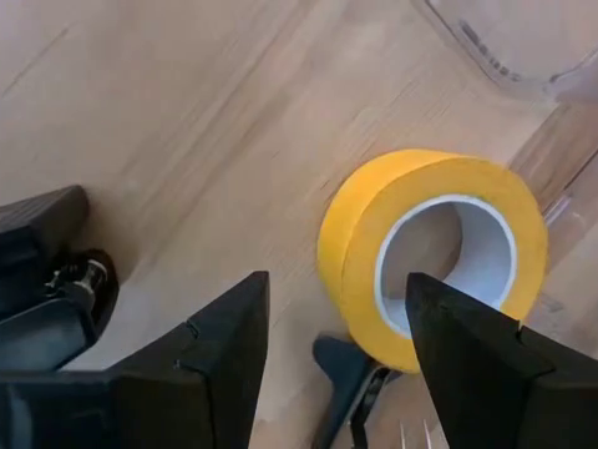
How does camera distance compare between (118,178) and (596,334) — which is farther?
(596,334)

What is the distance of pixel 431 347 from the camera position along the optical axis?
8.9cm

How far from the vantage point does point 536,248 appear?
0.12 meters

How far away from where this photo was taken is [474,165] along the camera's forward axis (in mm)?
108

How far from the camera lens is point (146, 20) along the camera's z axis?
109 mm

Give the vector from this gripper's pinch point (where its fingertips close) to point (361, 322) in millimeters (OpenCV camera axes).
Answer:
(6, 7, 2)

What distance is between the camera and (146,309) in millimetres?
127

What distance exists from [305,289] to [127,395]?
0.327 ft

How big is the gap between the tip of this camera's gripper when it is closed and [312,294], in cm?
2.7

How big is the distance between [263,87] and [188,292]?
0.07 m

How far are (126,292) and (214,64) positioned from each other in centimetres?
7.3

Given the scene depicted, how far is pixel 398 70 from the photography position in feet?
0.41

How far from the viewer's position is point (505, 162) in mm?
138

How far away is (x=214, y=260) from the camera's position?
0.417 feet

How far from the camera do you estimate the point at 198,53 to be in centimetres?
11.4

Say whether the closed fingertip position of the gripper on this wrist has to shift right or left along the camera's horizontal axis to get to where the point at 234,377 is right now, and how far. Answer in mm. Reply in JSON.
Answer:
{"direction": "left", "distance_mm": 23}

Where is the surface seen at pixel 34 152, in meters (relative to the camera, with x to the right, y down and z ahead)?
(-0.073, -0.020, 0.111)

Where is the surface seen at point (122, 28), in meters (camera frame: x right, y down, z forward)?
(-0.047, -0.053, 0.109)

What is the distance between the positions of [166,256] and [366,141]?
0.07 metres

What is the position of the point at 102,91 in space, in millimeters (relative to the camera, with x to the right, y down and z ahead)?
(-54, -36, 111)

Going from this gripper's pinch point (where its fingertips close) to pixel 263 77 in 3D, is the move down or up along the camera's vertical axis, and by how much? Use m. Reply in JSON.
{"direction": "up", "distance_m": 0.063}

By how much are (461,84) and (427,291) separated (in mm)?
75

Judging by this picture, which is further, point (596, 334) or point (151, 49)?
point (596, 334)

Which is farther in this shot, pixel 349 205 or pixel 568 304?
pixel 568 304
